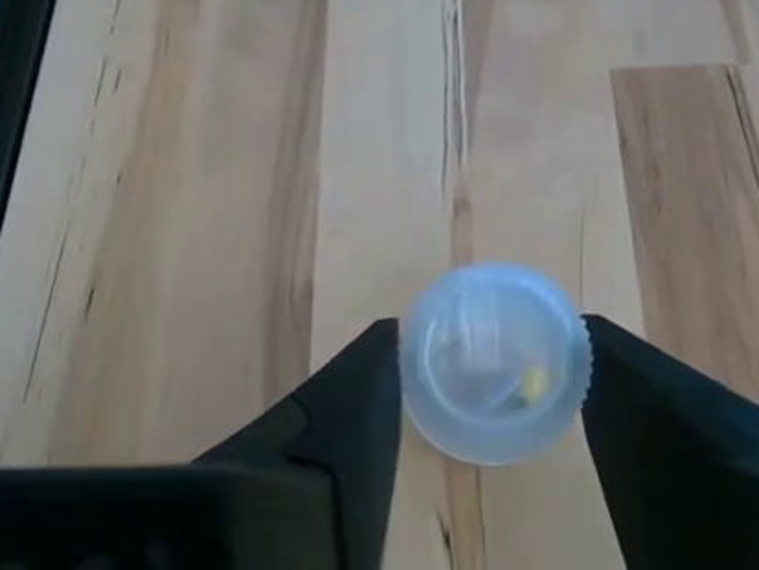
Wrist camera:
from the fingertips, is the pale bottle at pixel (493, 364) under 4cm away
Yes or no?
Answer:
yes
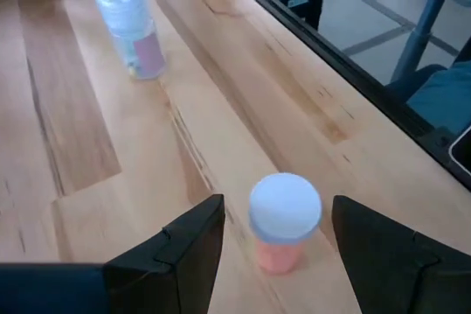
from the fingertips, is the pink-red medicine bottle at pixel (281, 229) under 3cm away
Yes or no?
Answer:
yes
